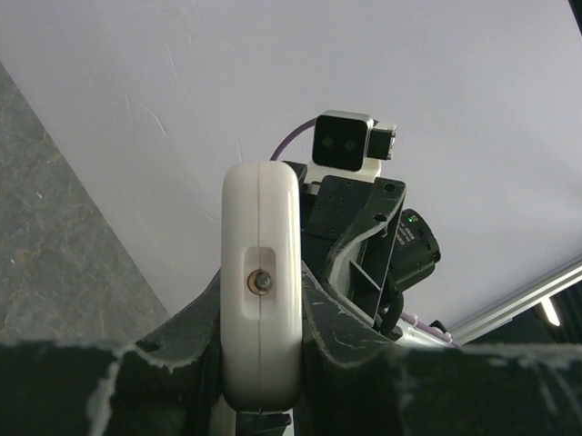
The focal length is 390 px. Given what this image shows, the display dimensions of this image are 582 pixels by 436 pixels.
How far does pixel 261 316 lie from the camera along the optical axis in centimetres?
7.7

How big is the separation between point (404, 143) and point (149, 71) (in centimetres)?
48.3

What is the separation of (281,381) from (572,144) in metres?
0.914

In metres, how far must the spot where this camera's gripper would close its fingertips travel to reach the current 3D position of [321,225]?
0.131

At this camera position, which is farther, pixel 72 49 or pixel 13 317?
pixel 72 49

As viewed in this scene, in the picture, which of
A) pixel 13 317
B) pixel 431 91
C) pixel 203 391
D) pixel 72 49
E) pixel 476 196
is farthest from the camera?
pixel 476 196

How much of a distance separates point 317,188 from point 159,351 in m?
0.235

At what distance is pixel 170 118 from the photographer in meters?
0.695

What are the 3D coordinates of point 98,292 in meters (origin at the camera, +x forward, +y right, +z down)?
(0.527, -0.266, 0.103)

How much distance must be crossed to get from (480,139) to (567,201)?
0.232 meters

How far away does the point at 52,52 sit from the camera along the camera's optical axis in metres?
0.647

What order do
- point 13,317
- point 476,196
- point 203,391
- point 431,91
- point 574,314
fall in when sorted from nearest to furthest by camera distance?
1. point 203,391
2. point 13,317
3. point 431,91
4. point 476,196
5. point 574,314

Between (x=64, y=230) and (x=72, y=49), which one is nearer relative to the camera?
(x=64, y=230)

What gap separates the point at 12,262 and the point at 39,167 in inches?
8.18

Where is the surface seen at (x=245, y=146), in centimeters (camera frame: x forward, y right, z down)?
(72.0, -8.4, -13.1)

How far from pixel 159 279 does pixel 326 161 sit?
52.4cm

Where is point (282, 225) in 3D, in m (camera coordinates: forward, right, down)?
(0.080, -0.002, 0.002)

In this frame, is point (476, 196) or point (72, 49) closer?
point (72, 49)

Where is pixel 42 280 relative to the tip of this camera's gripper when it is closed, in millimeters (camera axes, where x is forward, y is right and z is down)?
(280, -273, 52)

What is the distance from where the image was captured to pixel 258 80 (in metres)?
0.704

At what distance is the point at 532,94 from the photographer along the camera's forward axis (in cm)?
75.9

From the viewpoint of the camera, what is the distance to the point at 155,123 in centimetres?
69.2

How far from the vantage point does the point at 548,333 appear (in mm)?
950

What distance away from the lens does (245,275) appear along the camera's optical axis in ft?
0.255

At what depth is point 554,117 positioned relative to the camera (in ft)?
2.535

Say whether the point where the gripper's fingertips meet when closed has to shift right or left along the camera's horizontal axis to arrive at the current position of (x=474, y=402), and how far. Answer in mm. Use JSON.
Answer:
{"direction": "right", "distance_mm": 25}

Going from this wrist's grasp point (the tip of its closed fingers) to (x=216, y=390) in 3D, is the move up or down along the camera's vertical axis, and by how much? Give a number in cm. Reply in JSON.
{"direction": "down", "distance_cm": 2.0}
